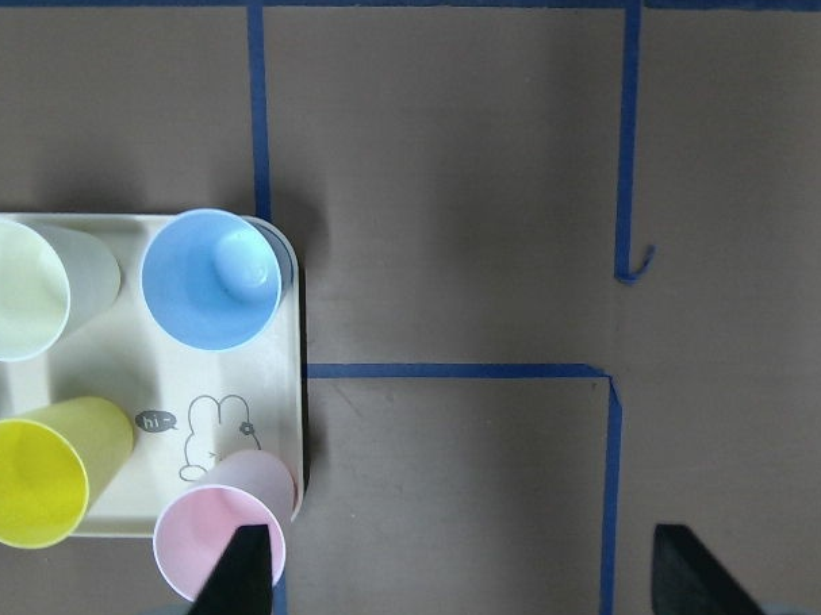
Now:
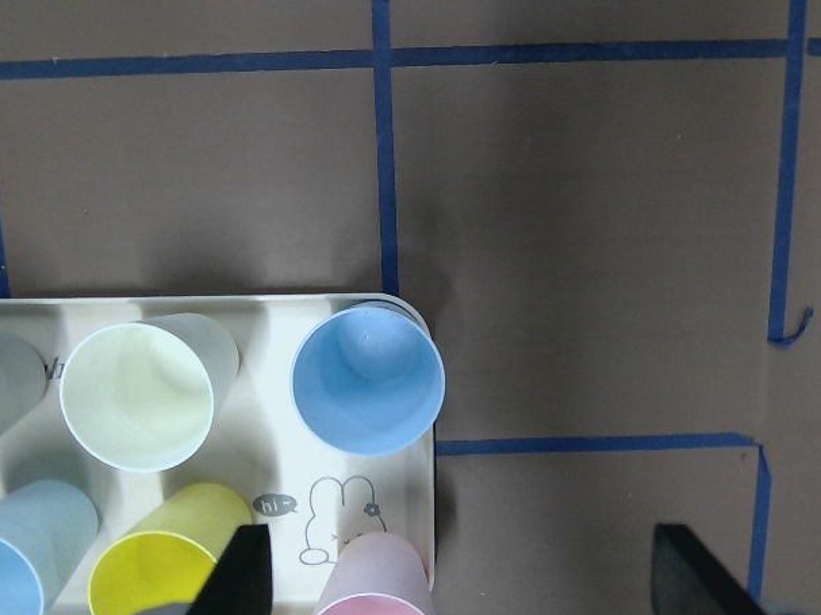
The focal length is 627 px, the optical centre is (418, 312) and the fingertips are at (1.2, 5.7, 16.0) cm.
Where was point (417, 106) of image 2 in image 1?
[287, 43]
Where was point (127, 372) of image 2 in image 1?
[10, 280]
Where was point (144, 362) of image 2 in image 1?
[30, 274]
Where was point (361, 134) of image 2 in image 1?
[235, 68]
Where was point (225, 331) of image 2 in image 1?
[107, 250]
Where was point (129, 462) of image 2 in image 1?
out of view
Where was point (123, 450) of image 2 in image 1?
out of view
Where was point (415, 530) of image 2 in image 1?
[287, 450]
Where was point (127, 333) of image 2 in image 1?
[8, 237]
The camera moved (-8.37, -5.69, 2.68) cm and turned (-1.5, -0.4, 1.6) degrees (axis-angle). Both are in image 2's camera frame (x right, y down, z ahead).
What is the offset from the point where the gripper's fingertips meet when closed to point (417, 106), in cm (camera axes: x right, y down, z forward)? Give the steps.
In image 1: (287, 43)
Lens distortion: small
Without the rotation = (287, 43) rotated by (1.5, 0.4, -1.6) degrees = (282, 28)
Shift in x = 282 - 417 = -135 px
Pixels from centre = 282 - 418 = -136 px
Depth = (focal length * move right - pixels from centre * move ahead) / shift = (627 * (-8.37) - (-136) * 2.68) / (-135) = (-5247.99 - (-364.48)) / (-135) = -4883.51 / (-135) = 36.2 cm
Right of the camera = (x - centre x) * depth / focal length = (417 - 418) * 36.2 / 627 = -0.1 cm
Down from the camera = (y - centre y) * depth / focal length = (106 - 312) * 36.2 / 627 = -11.9 cm
From the fingertips = (right, down, depth) - fingertips = (-0.1, -11.9, 36.2) - (1.2, 5.7, 16.0) = (-1.3, -17.6, 20.2) cm
Would the fingertips close on that exact spot? no
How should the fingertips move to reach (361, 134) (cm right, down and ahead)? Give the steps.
In image 1: (235, 68)
Lens distortion: small
Without the rotation = (235, 68) rotated by (1.5, 0.4, -1.6) degrees = (231, 55)
Shift in x = 231 - 361 = -130 px
Pixels from centre = 231 - 418 = -187 px
Depth = (focal length * move right - pixels from centre * move ahead) / shift = (627 * (-8.37) - (-187) * 2.68) / (-130) = (-5247.99 - (-501.16)) / (-130) = -4746.83 / (-130) = 36.5 cm
Right of the camera = (x - centre x) * depth / focal length = (361 - 418) * 36.5 / 627 = -3.3 cm
Down from the camera = (y - centre y) * depth / focal length = (134 - 312) * 36.5 / 627 = -10.4 cm
From the fingertips = (right, down, depth) - fingertips = (-3.3, -10.4, 36.5) - (1.2, 5.7, 16.0) = (-4.5, -16.1, 20.5) cm
Would the fingertips close on that exact spot? no
